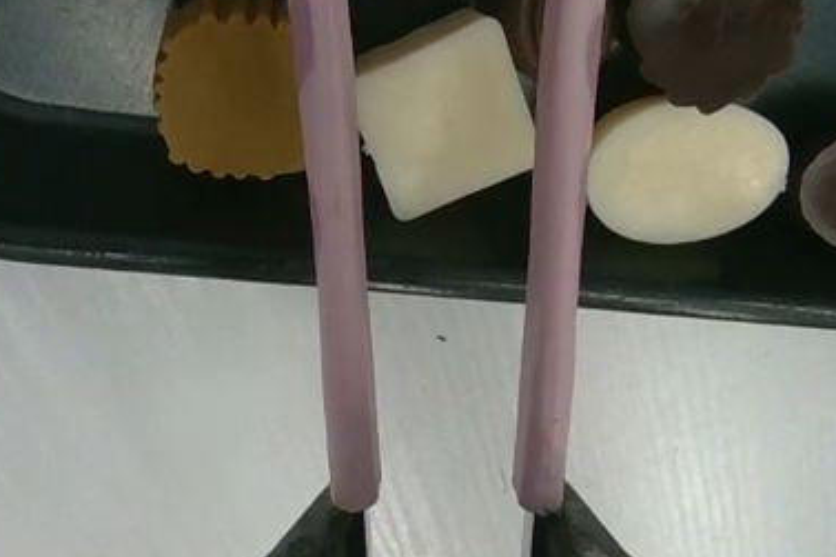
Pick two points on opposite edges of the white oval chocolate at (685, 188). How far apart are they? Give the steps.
Real size ≈ 2.4 cm
Opposite edges: (679, 242), (696, 110)
Apparent size = sqrt((696 - 679)^2 + (242 - 110)^2) = 133 px
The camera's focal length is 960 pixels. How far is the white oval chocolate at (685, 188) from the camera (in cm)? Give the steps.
Distance = focal length * real size / apparent size = 960 * 2.4 / 133 = 17.3 cm
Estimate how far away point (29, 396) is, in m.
0.19
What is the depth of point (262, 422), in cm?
20.7
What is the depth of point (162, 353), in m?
0.19
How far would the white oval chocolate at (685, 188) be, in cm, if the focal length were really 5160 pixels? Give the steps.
Distance = focal length * real size / apparent size = 5160 * 2.4 / 133 = 93.1 cm
